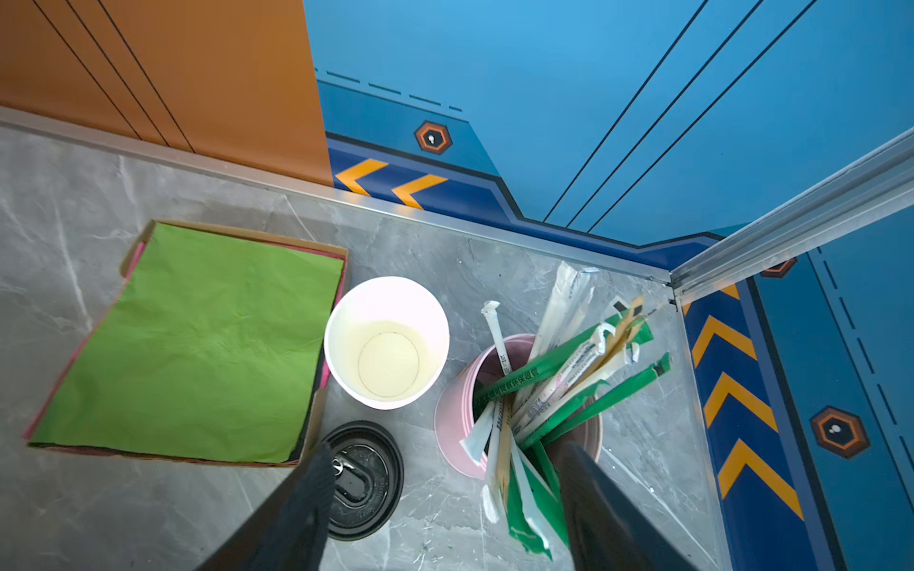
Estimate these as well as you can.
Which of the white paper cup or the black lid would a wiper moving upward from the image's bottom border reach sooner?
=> the black lid
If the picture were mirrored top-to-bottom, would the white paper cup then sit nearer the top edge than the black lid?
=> no
